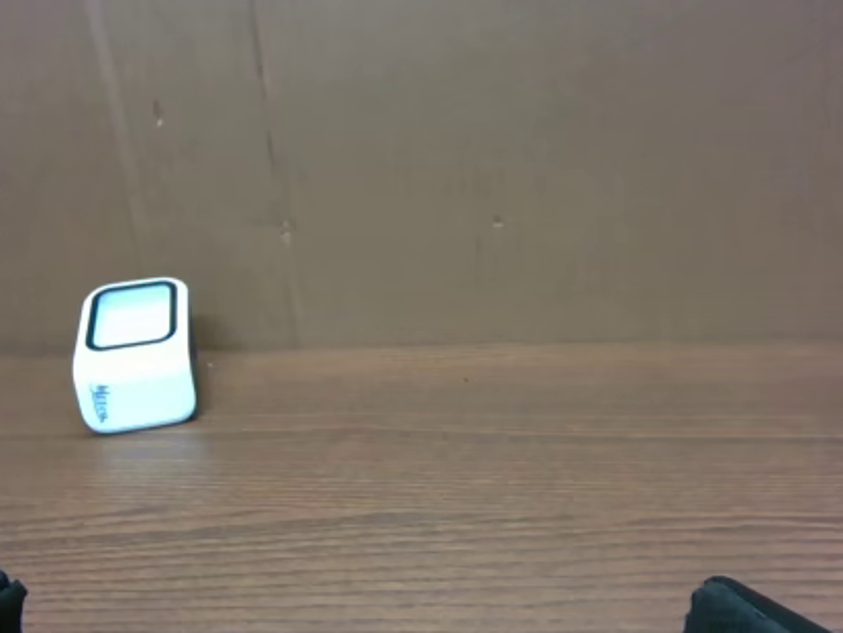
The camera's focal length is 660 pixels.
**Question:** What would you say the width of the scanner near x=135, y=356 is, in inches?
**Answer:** Something like 3.6in.

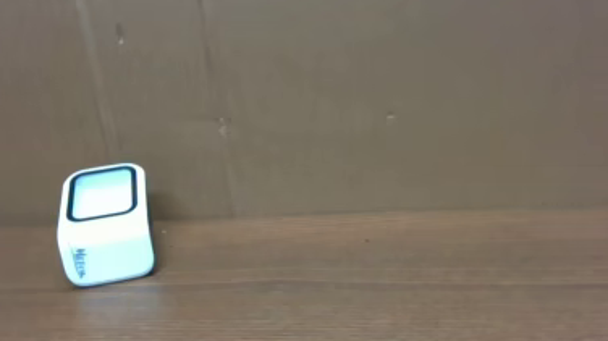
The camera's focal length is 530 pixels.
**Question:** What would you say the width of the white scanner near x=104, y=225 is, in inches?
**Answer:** Something like 3.5in.

